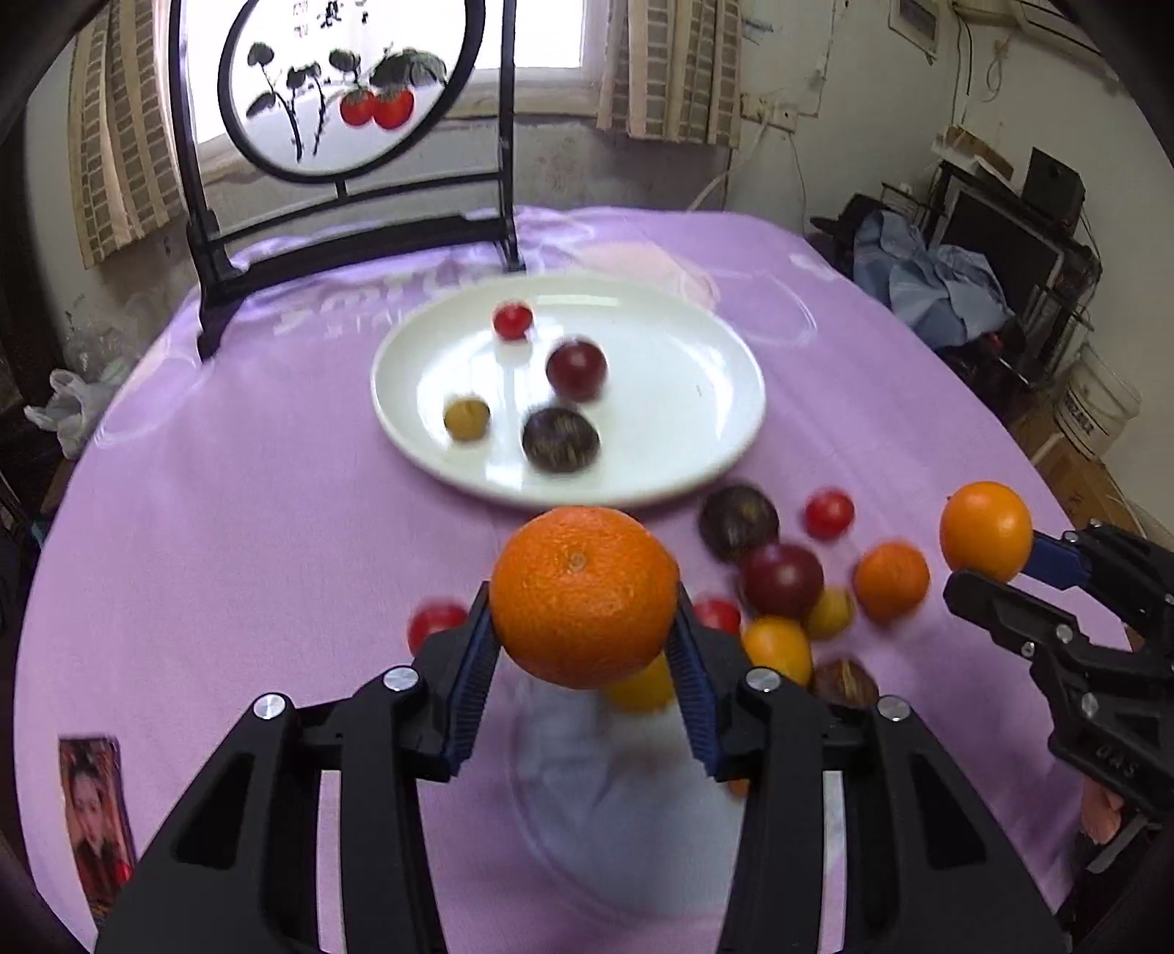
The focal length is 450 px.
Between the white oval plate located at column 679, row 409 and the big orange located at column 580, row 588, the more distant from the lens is the white oval plate.
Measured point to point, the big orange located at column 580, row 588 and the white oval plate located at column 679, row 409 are 221 mm apart.
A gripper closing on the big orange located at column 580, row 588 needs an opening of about 43 mm.
